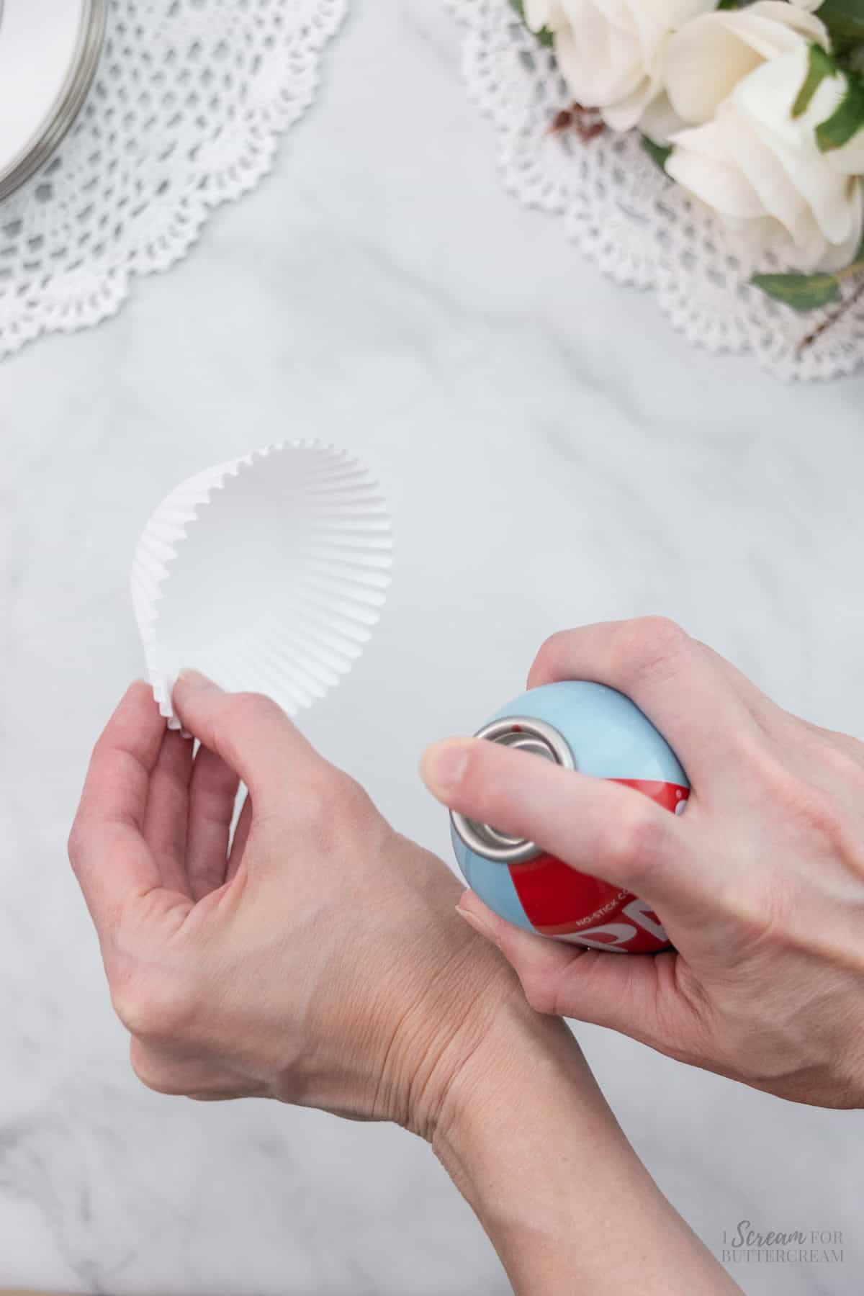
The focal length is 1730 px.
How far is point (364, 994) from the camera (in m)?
0.462
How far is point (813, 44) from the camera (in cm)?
50.0
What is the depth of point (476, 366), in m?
0.582
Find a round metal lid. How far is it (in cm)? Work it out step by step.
Position in the image: (520, 741)
Edge pixels: (487, 858), (536, 721)
Span in pixels = √((536 - 487)² + (858 - 721)²) = 145 px
True span ≈ 3.3 cm
Distance = focal length × true span / span in pixels = 1730 × 3.3 / 145 = 39.4 cm
